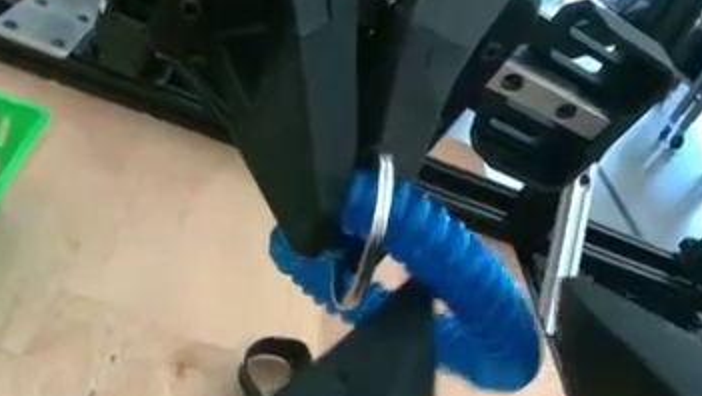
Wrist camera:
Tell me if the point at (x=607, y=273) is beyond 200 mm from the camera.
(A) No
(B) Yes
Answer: (B) Yes
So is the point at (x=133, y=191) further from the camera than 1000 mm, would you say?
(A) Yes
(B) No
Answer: (B) No
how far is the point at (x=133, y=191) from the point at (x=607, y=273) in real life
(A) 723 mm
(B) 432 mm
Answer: (B) 432 mm
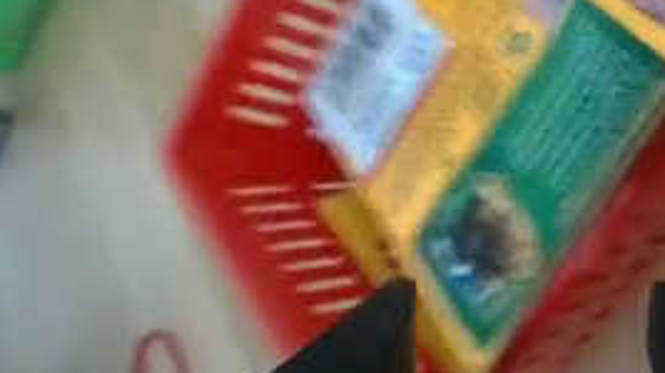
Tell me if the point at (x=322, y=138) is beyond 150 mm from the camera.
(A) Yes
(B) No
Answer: (A) Yes
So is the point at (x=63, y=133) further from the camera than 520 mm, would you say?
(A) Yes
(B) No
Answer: (B) No
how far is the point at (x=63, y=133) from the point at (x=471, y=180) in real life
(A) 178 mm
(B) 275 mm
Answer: (B) 275 mm
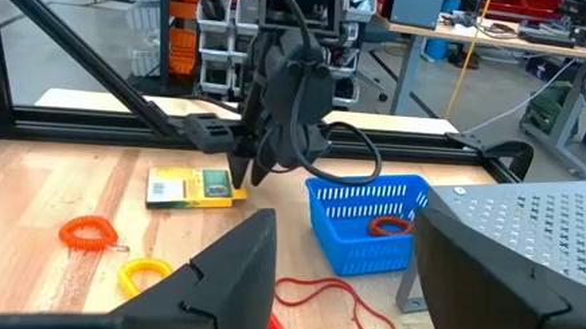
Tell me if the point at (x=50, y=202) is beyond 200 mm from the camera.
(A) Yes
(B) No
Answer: (A) Yes
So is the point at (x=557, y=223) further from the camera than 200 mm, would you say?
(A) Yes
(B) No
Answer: (A) Yes
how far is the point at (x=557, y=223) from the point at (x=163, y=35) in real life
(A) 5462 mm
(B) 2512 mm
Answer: (B) 2512 mm
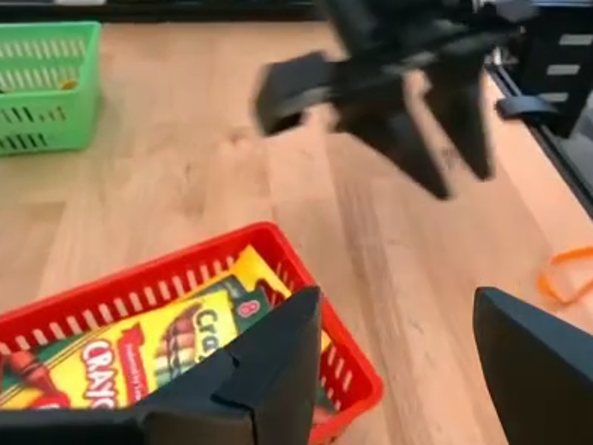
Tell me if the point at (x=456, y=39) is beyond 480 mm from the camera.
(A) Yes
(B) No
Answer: (B) No
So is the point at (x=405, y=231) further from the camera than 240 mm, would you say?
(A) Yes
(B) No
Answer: (A) Yes
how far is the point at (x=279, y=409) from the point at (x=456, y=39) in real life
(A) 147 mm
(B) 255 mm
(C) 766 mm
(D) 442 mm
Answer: (B) 255 mm
